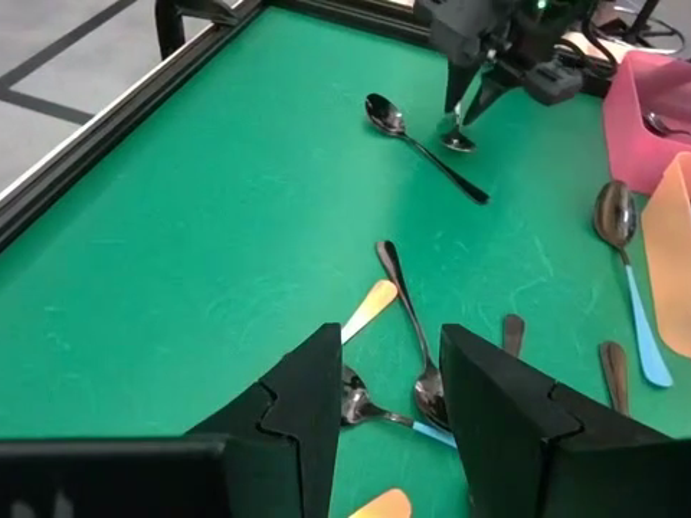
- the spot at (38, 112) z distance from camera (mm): 1667
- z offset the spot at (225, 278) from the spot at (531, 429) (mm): 286
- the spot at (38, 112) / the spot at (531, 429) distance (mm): 2034
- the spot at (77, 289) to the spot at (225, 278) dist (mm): 101
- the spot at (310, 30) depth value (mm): 601
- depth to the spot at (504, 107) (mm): 546
